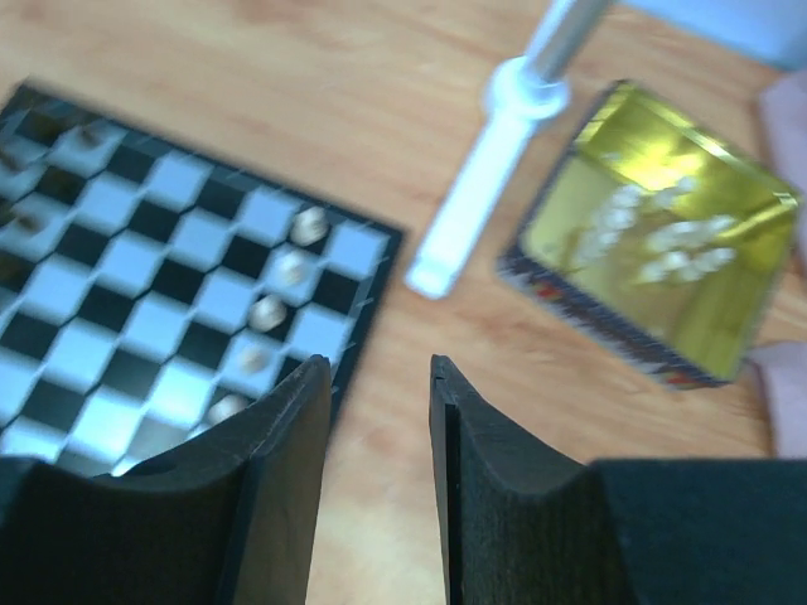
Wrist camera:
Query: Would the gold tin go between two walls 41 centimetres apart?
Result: yes
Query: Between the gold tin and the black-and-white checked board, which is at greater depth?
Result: gold tin
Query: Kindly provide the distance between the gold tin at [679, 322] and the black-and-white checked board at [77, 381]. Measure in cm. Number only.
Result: 40.8
